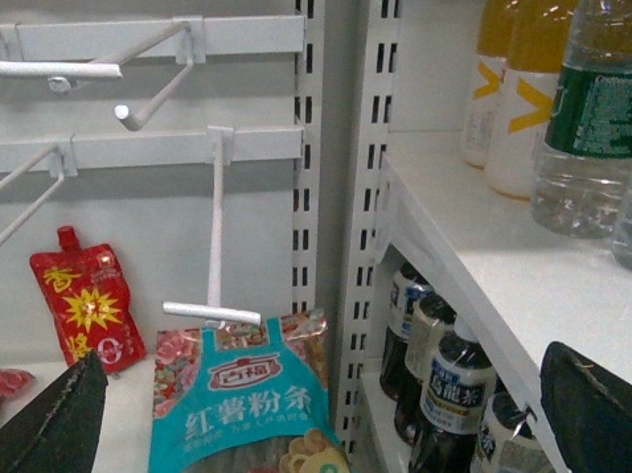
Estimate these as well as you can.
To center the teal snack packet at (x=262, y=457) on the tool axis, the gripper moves 1 inch left and 12 inches down.
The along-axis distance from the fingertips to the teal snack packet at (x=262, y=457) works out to 9 inches.
